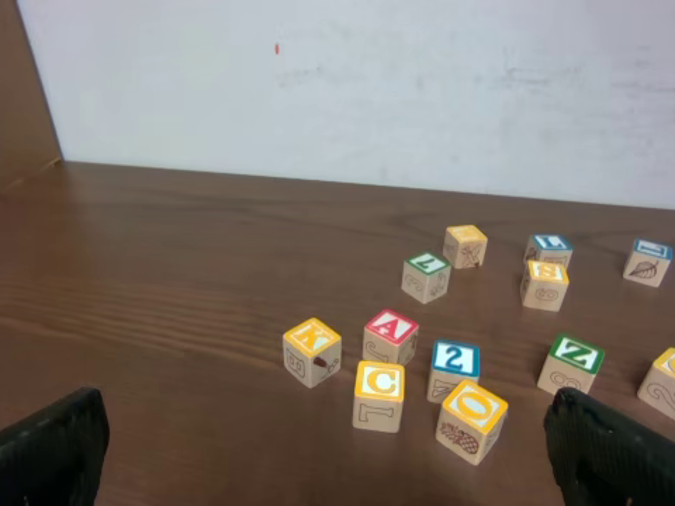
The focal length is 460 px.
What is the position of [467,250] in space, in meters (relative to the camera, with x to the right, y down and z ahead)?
(0.123, -0.002, 0.439)

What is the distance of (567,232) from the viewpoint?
20.32 inches

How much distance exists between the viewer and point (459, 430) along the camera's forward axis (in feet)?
0.868

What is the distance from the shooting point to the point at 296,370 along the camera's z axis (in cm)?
31.9

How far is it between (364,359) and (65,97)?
1.906ft

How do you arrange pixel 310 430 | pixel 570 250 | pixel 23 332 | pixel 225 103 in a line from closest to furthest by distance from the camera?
1. pixel 310 430
2. pixel 23 332
3. pixel 570 250
4. pixel 225 103

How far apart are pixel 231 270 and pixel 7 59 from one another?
441 mm

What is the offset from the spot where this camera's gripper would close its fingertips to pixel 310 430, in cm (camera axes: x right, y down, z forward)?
(-1.3, 7.8, 19.0)

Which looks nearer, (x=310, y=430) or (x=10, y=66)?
(x=310, y=430)

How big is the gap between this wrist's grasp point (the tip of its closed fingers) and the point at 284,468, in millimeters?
192

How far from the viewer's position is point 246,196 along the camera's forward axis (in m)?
0.585

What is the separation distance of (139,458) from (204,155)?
0.463m

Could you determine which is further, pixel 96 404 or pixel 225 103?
pixel 225 103

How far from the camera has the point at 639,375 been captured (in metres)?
0.334

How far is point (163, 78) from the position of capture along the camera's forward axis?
23.33 inches

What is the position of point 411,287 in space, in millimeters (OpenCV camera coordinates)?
(64, 30, 403)

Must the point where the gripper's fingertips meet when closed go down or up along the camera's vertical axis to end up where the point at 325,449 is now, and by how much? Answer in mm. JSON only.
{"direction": "down", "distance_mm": 84}

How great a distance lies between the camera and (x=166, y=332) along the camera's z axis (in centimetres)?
35.9

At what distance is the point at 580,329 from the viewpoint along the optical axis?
37.4cm

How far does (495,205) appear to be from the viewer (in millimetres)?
574

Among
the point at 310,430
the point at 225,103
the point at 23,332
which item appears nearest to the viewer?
the point at 310,430

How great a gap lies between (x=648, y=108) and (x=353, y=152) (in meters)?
0.343

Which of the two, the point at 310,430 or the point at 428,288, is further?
the point at 428,288

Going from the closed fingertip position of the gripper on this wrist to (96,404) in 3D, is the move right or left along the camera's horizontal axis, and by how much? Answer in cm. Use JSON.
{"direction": "left", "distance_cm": 4.5}

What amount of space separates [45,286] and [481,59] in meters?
0.514

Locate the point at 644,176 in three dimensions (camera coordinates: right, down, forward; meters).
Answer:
(0.373, -0.093, 0.564)

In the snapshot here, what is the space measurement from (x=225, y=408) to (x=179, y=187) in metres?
0.386
